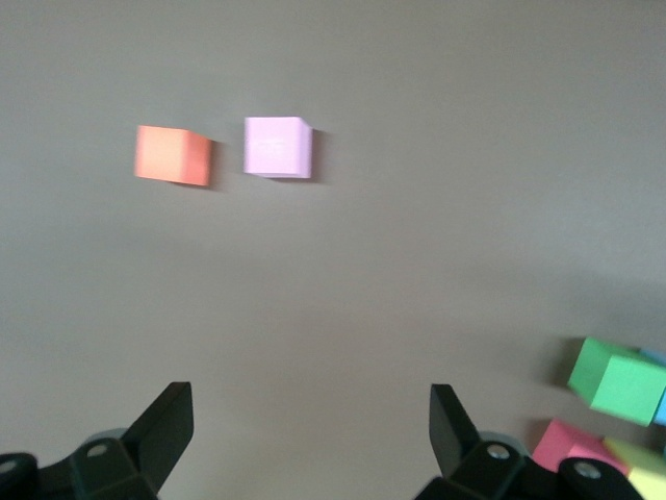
Q1. Using column numbers that increase to the right, is the column of the red block at (174,155) the smaller number compared with the green block at (620,382)? Answer in JSON.
A1. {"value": "yes"}

Q2. If the camera pans steadily, which direction, right or left, makes the green block at (620,382) drop out of view soonest? Answer in JSON.
A2. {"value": "left"}

